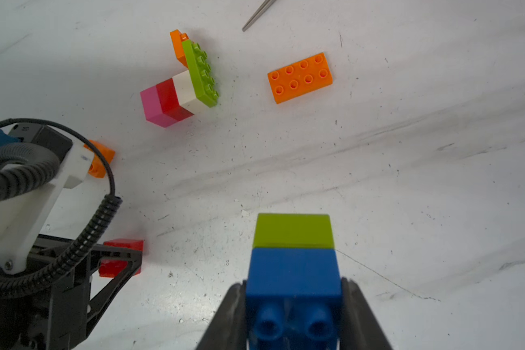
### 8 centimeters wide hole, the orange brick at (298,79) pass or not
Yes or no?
yes

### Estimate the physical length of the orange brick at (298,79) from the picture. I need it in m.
It measures roughly 0.063 meters.

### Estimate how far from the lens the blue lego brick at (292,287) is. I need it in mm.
Somewhere near 86 millimeters.

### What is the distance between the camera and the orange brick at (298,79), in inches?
Looks like 11.3 inches.

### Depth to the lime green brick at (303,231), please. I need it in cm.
Close to 10.8 centimeters.

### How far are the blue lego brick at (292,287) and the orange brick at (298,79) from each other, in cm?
Approximately 22.7 centimeters.

